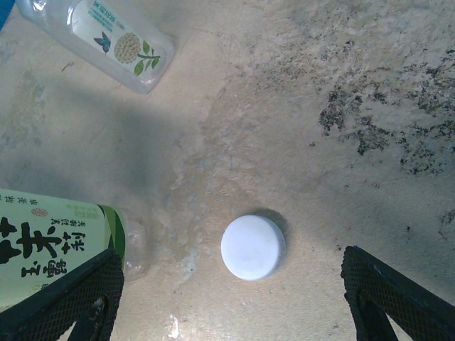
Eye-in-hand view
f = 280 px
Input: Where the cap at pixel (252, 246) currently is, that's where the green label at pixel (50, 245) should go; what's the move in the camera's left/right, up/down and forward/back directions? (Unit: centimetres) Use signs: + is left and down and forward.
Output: (-10.9, 0.7, 2.3)
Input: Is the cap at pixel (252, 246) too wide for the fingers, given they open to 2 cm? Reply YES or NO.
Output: YES
